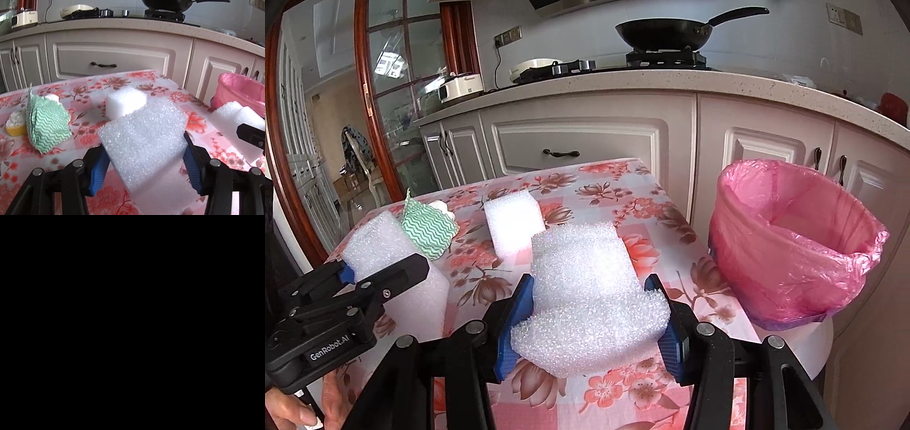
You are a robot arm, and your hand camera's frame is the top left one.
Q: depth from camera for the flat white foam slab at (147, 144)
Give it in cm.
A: roughly 8.9 centimetres
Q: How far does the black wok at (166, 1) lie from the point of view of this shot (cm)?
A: roughly 56.9 centimetres
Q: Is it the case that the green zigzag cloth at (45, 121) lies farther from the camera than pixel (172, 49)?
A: no
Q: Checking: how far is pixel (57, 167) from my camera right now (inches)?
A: roughly 7.9 inches
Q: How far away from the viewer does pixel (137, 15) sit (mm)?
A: roughly 959 millimetres
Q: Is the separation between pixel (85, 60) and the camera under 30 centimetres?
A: no
